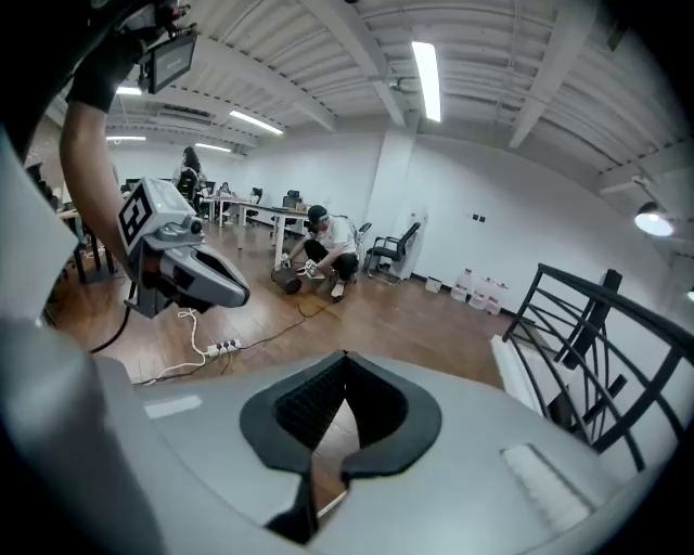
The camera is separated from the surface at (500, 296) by 207 centimetres.
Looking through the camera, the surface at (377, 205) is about 283 centimetres away.
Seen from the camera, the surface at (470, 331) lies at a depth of 157 centimetres.
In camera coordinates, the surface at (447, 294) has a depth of 254 centimetres.
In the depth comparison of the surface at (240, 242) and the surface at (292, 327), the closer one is the surface at (292, 327).
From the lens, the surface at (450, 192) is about 233 centimetres away.
